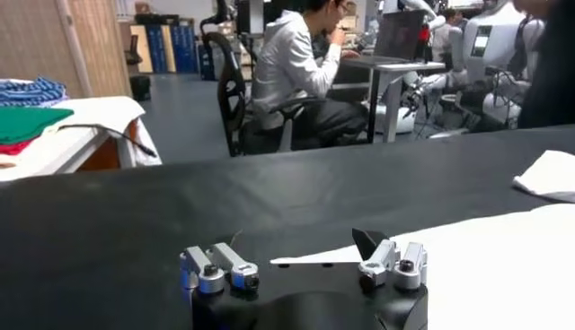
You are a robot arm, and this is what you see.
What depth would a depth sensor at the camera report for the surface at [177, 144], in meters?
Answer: Estimated at 2.70 metres.
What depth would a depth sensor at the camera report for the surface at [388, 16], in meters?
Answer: Estimated at 1.69 metres.
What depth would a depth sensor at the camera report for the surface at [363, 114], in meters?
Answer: Estimated at 1.63 metres.
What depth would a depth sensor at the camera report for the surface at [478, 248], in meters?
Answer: Estimated at 0.28 metres.
